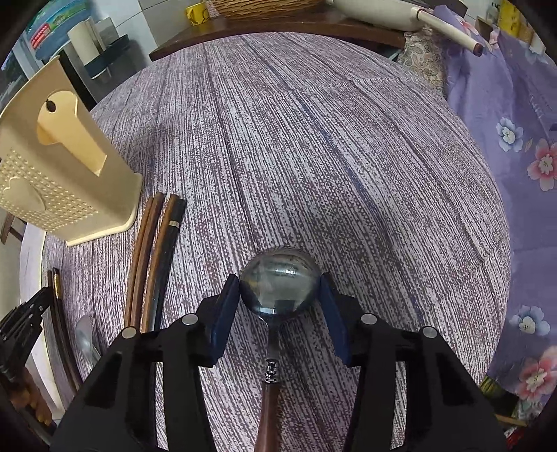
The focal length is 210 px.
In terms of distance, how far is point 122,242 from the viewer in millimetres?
154

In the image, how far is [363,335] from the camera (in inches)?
2.63

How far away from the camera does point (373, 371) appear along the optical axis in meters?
0.047

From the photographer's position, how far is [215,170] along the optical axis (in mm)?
169

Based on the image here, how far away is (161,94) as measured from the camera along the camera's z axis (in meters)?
0.252

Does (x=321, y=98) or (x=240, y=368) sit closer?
(x=240, y=368)

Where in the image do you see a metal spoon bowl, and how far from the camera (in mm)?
(280, 281), 106 mm

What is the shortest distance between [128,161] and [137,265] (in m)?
0.136

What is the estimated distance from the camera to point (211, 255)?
0.141 meters

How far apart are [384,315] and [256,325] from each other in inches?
3.14

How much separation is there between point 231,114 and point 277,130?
60 millimetres

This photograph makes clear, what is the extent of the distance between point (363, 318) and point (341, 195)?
0.097 m

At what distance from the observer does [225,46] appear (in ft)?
1.008

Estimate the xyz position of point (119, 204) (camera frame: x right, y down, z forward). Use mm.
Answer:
(-134, -16, 144)

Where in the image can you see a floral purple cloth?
(515,174)

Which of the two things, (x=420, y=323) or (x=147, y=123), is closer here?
(x=420, y=323)

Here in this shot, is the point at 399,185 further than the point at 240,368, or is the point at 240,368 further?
the point at 399,185

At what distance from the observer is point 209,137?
0.616 ft

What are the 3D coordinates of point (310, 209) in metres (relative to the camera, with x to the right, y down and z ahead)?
(0.021, -0.010, 0.147)
